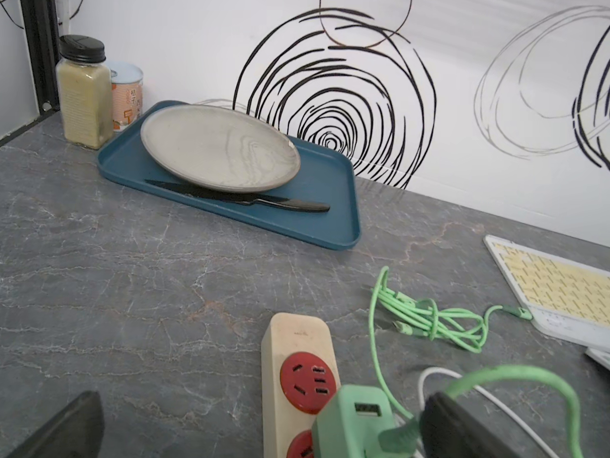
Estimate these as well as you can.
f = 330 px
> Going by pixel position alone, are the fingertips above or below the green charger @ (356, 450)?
Above
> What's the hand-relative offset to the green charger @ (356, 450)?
Right: 3.9 cm, down: 5.6 cm and forward: 2.0 cm
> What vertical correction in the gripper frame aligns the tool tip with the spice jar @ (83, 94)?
Up: 3.7 cm
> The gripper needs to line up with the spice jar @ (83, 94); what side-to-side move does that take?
Left: 19.2 cm
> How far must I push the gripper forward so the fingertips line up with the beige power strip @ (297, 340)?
Roughly 10.7 cm
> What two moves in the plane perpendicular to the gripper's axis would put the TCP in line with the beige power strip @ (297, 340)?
Right: 2.4 cm and down: 8.9 cm
